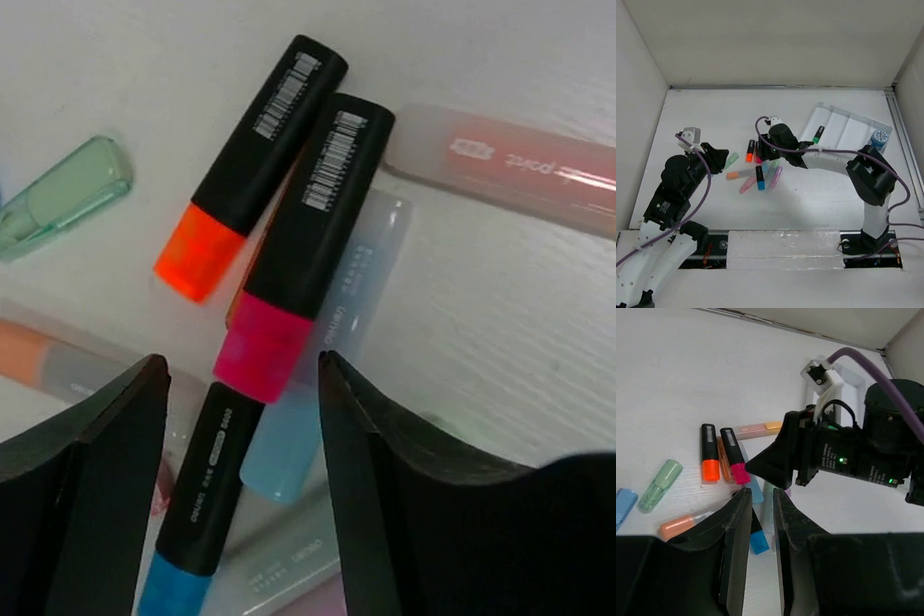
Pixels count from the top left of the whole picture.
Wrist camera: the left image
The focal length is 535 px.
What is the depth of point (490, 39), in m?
0.177
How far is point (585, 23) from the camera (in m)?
0.167
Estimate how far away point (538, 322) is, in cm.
17.3
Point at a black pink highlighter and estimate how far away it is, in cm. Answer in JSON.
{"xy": [301, 238], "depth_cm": 17.4}
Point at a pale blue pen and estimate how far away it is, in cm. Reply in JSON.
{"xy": [287, 434], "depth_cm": 18.8}
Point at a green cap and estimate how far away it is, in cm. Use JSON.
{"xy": [57, 200], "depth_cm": 22.8}
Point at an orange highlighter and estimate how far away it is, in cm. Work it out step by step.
Pixel: (250, 157)
Opposite edges: (176, 288), (324, 45)
Apparent size = sqrt((324 - 176)^2 + (288 - 45)^2) = 285 px
Actual size ≈ 10.3 cm
Depth = focal length * actual size / apparent size = 535 * 10.3 / 285 = 19.3 cm
